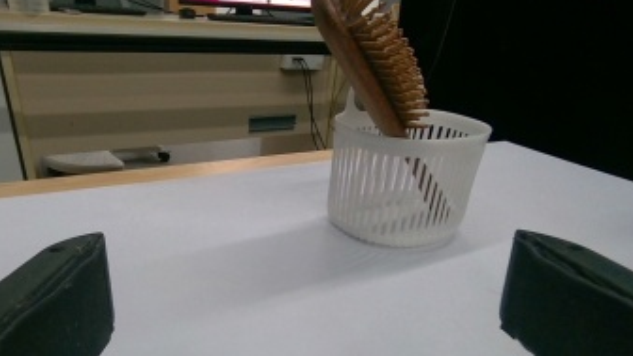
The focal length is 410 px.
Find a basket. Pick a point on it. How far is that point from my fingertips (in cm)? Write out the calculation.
Where the fingertips would meet: at (297, 249), depth ~ 11.4 cm
Basket: at (402, 179), depth ~ 30.6 cm
Forward = object depth - fingertip depth = 30.6 - 11.4 = 19.2 cm
Right of the fingertips ~ 9.5 cm
Down from the fingertips ~ -4.0 cm
Straight-line distance = sqrt(forward**2 + right**2 + down**2) = sqrt(19.2**2 + 9.5**2 + (-4.0)**2) = 21.8 cm
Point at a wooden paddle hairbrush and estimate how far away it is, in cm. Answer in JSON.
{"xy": [362, 36], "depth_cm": 25.2}
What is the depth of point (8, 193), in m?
0.443
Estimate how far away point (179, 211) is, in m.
0.378
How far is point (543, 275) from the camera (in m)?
0.079
